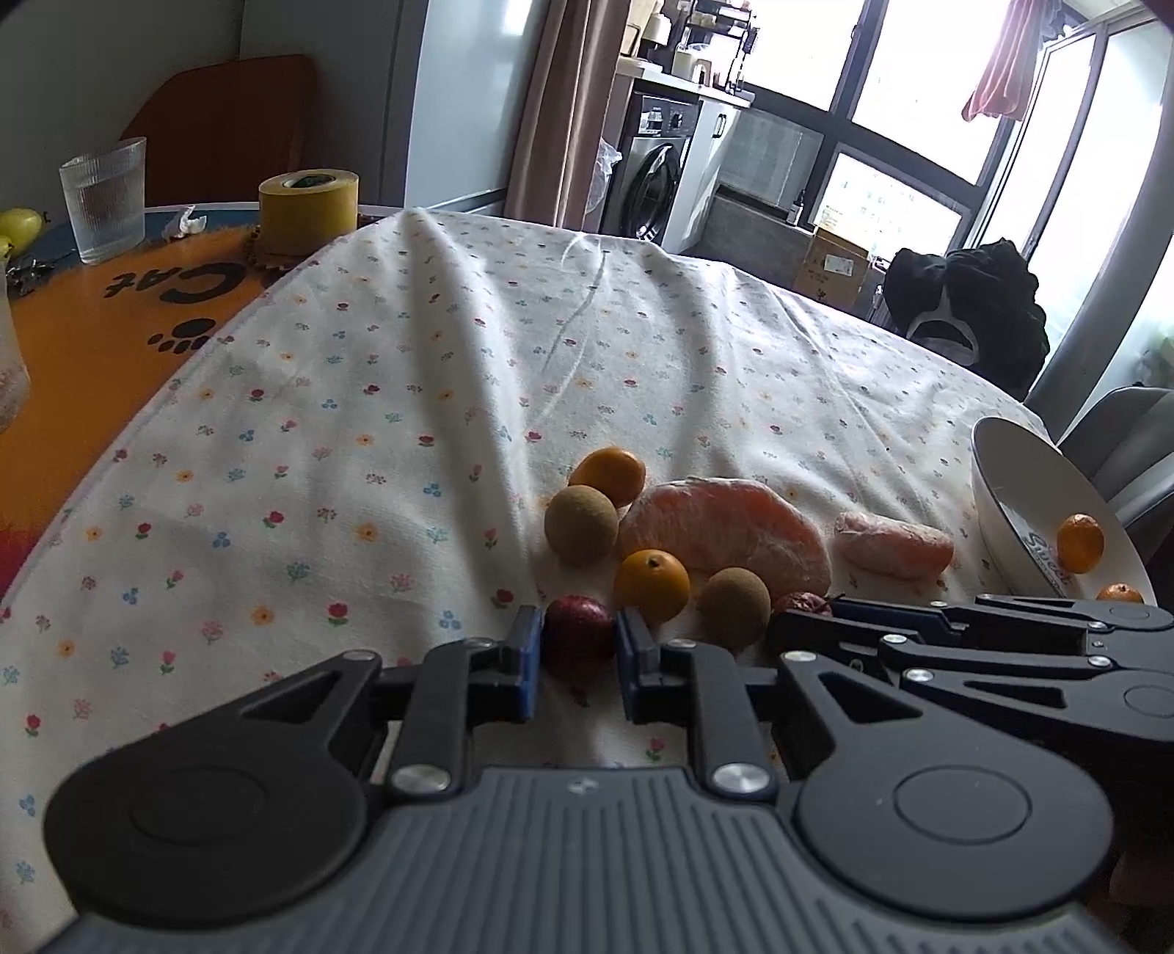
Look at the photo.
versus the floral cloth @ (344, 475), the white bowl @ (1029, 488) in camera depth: farther
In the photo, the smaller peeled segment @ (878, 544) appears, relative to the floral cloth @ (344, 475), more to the right.
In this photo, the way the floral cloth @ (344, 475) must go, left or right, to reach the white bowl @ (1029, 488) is right.
